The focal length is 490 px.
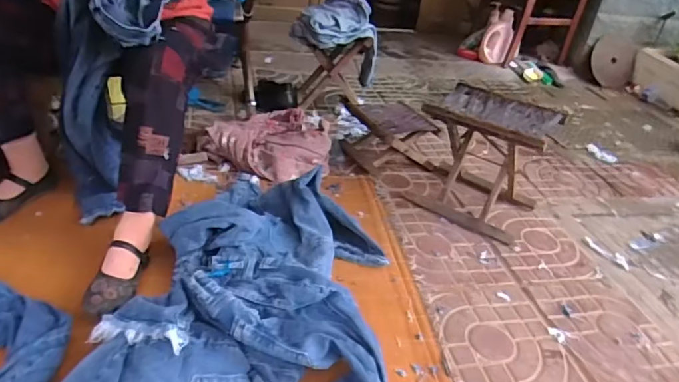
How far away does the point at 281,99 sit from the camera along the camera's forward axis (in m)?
2.064

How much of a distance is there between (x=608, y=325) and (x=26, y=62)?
1.715 meters

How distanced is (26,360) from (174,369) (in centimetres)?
26.6

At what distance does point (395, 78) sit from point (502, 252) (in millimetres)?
1542

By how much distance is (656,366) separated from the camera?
104.1 centimetres

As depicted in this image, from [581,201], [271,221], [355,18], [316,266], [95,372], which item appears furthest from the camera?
[355,18]

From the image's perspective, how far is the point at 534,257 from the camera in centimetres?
134.0

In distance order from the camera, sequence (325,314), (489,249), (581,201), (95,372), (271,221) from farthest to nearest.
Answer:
(581,201), (489,249), (271,221), (325,314), (95,372)

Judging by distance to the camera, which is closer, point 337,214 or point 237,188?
point 337,214

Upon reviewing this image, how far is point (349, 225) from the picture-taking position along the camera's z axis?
4.117 feet

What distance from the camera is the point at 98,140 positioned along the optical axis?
124.2 cm

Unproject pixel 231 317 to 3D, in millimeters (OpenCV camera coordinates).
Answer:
(-185, 217, 848)

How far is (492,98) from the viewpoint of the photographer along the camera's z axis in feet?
4.872

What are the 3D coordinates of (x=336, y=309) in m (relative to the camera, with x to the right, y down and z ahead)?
(-0.006, 0.220, 0.915)

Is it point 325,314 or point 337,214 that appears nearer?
point 325,314

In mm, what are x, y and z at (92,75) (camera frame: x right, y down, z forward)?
(-589, -276, 1175)

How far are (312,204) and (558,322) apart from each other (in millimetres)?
634

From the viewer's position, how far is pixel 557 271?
130.0 cm

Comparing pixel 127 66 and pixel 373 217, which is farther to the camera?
pixel 373 217

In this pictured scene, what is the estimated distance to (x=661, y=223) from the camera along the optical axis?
1636 millimetres

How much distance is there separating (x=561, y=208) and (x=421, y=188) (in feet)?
1.523

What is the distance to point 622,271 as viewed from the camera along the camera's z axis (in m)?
1.324

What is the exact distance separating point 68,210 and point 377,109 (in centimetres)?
104.4
